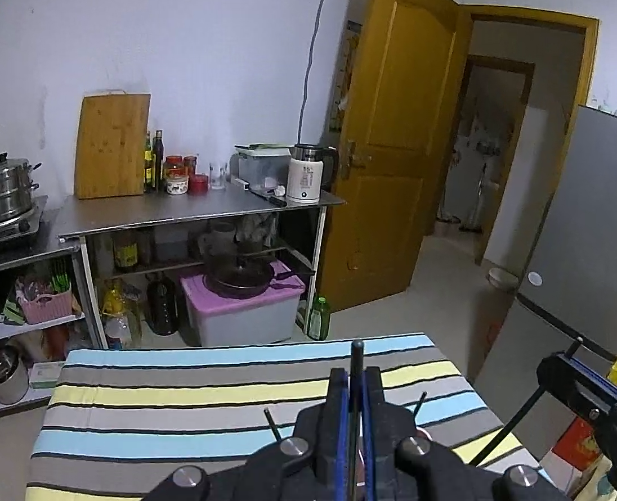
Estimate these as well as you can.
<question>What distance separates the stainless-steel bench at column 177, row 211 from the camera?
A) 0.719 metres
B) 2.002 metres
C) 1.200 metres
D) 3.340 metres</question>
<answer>C</answer>
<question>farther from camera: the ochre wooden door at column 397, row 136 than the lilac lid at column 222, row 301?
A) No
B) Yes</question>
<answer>B</answer>
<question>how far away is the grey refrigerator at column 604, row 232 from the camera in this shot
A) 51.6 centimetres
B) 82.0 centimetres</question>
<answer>B</answer>
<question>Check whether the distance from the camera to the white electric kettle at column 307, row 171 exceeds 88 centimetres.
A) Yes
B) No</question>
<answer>A</answer>
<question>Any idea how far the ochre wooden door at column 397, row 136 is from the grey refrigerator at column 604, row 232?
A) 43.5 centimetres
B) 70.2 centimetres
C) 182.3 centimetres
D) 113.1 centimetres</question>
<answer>D</answer>
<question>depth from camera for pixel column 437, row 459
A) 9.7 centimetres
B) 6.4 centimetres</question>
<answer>B</answer>
